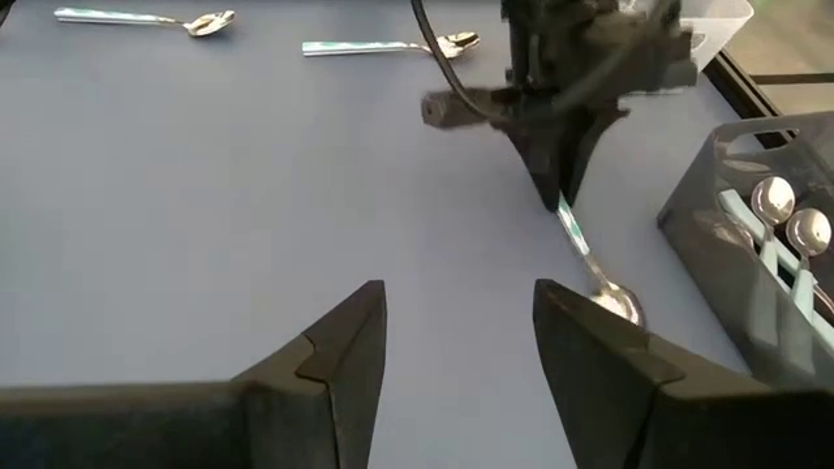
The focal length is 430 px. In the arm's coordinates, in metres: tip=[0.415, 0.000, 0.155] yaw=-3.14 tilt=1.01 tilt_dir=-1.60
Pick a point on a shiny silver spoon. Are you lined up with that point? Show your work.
Shiny silver spoon: at (809, 227)
Going straight down, the gripper lands at: (418, 443)
Gap right in the image ≈ 0.293 m
Gap up in the image ≈ 0.147 m
Image right, in the arm's axes = (cos(yaw), sin(yaw)) = (cos(-3.14), sin(-3.14)) = (-1.000, -0.002)
Image up, in the arm's axes = (-sin(yaw), cos(yaw)) = (0.002, -1.000)
Move = gap right · image right + gap up · image up = 0.293 · (-1.000, -0.002) + 0.147 · (0.002, -1.000) = (-0.293, -0.148) m
Goal = tip + move = (0.415, 0.000) + (-0.293, -0.148) = (0.122, -0.148) m
Length of the move = √((-0.293)² + (-0.148)²) = 0.328 m
Lined up (within 0.02 m)? 0.328 ≥ 0.02, so no
